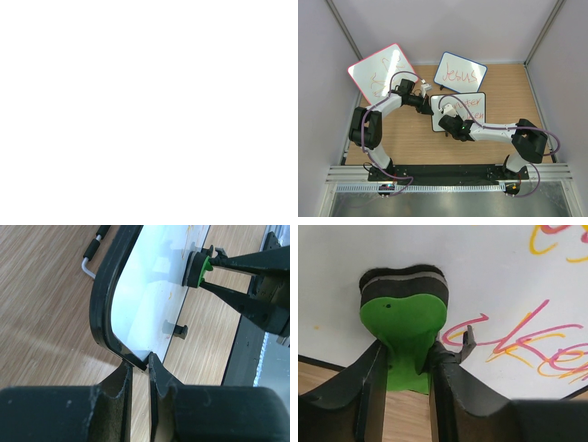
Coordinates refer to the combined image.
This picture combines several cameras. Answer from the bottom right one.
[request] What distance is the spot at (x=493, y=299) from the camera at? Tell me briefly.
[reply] Maybe 0.139 m.
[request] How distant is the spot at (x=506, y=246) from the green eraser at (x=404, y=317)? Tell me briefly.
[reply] I get 0.050 m.
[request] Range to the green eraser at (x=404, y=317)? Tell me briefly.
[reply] Estimated at 0.118 m.
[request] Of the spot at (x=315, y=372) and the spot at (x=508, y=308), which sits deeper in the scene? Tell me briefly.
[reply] The spot at (x=315, y=372) is farther.
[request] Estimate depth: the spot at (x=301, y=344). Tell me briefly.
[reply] Approximately 0.147 m.
